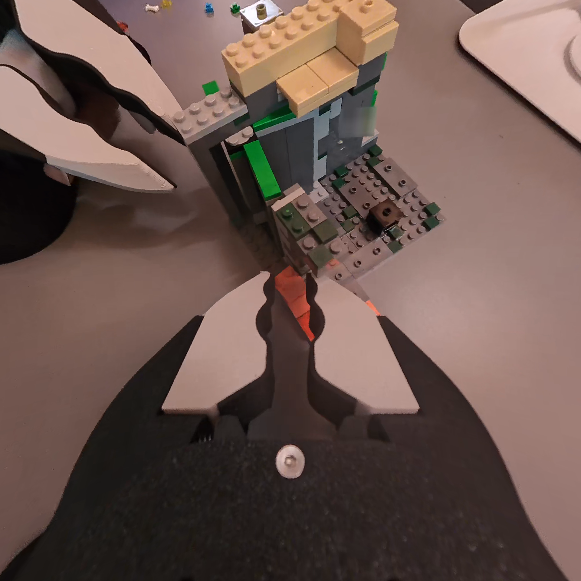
Pixel [70, 106] has a depth from the camera of 154 mm.
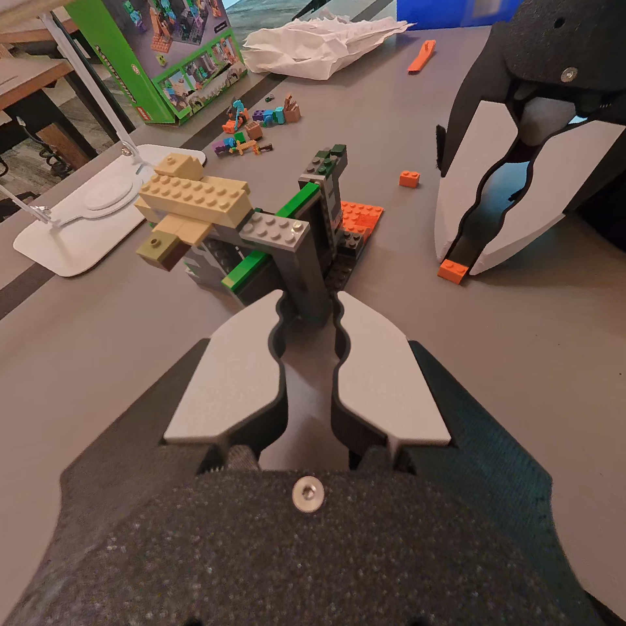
Pixel [256, 435] has a depth from the camera of 68 mm.
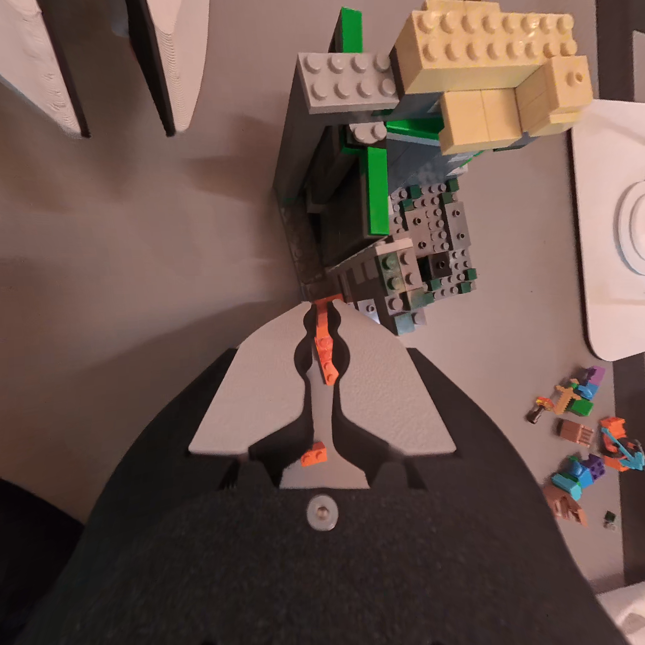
Pixel [18, 117] has a depth from the camera of 130 mm.
